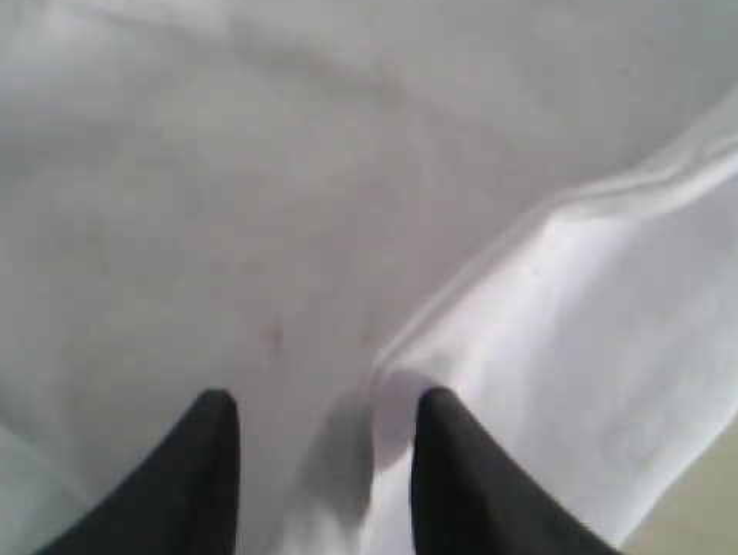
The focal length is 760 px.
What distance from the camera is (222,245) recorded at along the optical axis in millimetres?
161

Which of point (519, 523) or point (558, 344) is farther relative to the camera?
point (558, 344)

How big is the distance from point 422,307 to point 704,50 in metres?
0.071

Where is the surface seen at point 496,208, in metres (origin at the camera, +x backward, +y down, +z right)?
(-0.151, -0.014, 0.025)

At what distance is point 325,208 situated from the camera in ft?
0.516

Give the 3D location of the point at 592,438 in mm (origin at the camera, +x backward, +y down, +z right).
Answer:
(-150, 31, 43)

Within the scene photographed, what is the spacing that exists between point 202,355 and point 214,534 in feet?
0.225

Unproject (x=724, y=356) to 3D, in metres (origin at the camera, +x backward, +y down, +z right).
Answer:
(-0.147, 0.015, 0.066)

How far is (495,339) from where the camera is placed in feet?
0.495

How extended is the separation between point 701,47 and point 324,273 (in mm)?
83

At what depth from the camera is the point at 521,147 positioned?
5.87 inches

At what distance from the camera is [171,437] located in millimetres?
98

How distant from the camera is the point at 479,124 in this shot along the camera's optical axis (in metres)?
0.151

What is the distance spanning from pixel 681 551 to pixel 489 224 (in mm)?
74

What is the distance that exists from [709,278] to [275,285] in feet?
0.277

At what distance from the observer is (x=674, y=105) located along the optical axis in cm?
14.5

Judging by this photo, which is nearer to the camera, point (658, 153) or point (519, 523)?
point (519, 523)

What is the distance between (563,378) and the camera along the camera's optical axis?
0.499 feet

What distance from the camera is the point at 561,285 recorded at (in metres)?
0.151

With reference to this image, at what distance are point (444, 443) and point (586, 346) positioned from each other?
62 millimetres

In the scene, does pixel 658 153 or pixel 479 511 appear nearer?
pixel 479 511
